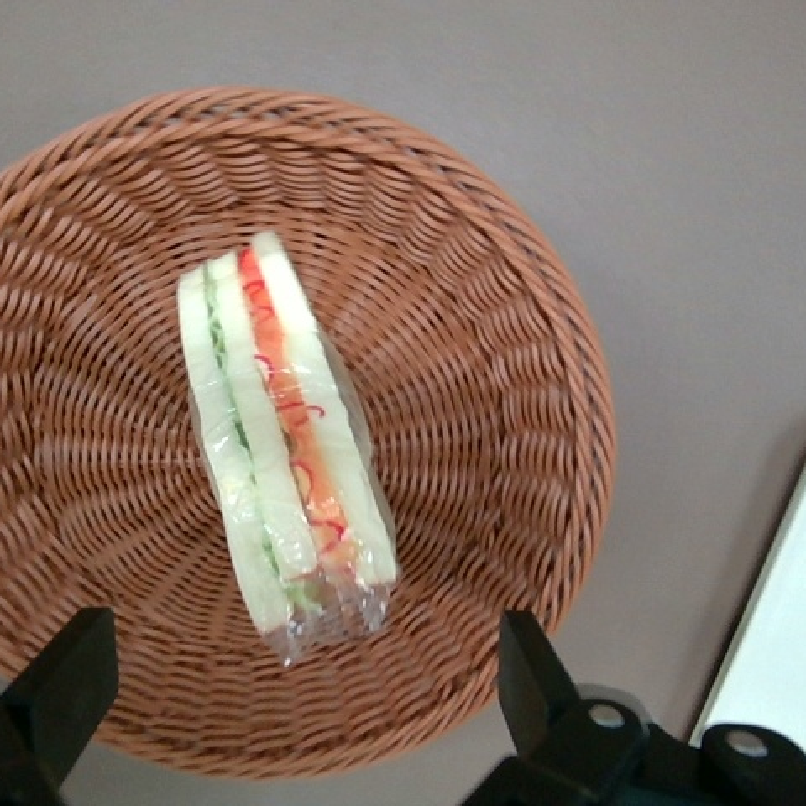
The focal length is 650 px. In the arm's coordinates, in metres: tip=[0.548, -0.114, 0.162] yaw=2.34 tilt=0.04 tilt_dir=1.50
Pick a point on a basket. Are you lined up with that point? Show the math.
Basket: pixel (22, 422)
Spot straight below the gripper: (317, 563)
Gap right in the picture: about -0.140 m
Gap up in the picture: about 0.022 m
Picture right, in the arm's axes = (cos(yaw), sin(yaw)) = (cos(2.34), sin(2.34)) = (-0.696, 0.718)
Picture up, in the arm's axes = (-sin(yaw), cos(yaw)) = (-0.718, -0.696)
Move = gap right * picture right + gap up * picture up = -0.140 * (-0.696, 0.718) + 0.022 * (-0.718, -0.696) = (0.082, -0.116) m
Goal = tip + move = (0.548, -0.114) + (0.082, -0.116) = (0.630, -0.230) m
Distance to move = sqrt(0.082^2 + (-0.116)^2) = 0.142 m
Lined up (within 0.02 m)? 0.142 >= 0.02, so no
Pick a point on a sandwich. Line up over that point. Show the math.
Sandwich: pixel (281, 455)
Spot straight below the gripper: (317, 563)
Gap right in the picture: about -0.012 m
Gap up in the picture: about 0.028 m
Picture right, in the arm's axes = (cos(yaw), sin(yaw)) = (cos(2.34), sin(2.34)) = (-0.696, 0.718)
Picture up, in the arm's axes = (-sin(yaw), cos(yaw)) = (-0.718, -0.696)
Move = gap right * picture right + gap up * picture up = -0.012 * (-0.696, 0.718) + 0.028 * (-0.718, -0.696) = (-0.012, -0.028) m
Goal = tip + move = (0.548, -0.114) + (-0.012, -0.028) = (0.536, -0.142) m
Distance to move = sqrt((-0.012)^2 + (-0.028)^2) = 0.030 m
Lined up before the move (within 0.02 m)? 0.030 >= 0.02, so no
